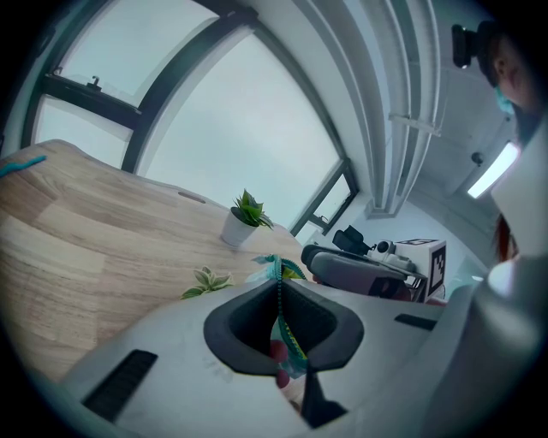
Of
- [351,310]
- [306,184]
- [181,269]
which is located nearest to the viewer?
[351,310]

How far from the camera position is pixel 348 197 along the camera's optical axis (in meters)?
2.060

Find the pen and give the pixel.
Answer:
(18, 167)

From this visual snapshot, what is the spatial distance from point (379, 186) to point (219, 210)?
2363 mm

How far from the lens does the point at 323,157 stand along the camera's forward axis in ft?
4.198

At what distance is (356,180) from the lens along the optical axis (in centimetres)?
173.3

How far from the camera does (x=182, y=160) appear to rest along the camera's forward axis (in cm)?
66.8

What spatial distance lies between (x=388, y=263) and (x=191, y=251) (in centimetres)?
37.4

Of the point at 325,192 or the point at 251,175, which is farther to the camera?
the point at 325,192

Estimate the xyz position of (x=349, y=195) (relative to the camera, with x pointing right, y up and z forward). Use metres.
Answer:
(1.290, 0.382, 2.040)

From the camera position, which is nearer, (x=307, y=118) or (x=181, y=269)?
(x=181, y=269)

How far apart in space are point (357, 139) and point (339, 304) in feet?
4.539

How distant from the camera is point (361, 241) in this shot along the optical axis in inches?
64.35

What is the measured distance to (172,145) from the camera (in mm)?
584

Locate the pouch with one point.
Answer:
(279,301)

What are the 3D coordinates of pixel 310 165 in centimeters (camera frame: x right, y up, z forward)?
(36.1, 53.5, 124.8)

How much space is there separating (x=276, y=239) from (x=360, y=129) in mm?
1122

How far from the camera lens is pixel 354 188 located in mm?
1894

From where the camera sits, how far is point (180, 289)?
0.601 feet
